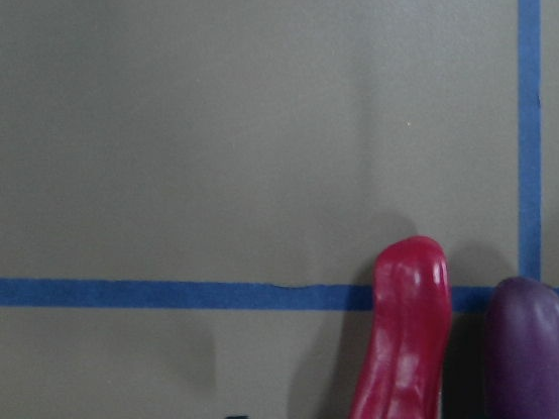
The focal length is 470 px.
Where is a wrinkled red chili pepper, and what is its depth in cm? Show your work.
Position in the image: (400, 379)
Opposite edges: (372, 325), (448, 336)
Span in pixels = sqrt((448 - 372)^2 + (336 - 325)^2) = 77 px
Real span: about 2.7 cm
Distance from the camera = focal length * real span / span in pixels = 470 * 2.7 / 77 = 16.5 cm
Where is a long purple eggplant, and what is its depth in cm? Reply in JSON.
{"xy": [539, 365], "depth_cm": 15.5}
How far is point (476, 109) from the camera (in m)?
0.189
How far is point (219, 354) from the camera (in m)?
0.173
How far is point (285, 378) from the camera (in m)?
0.175
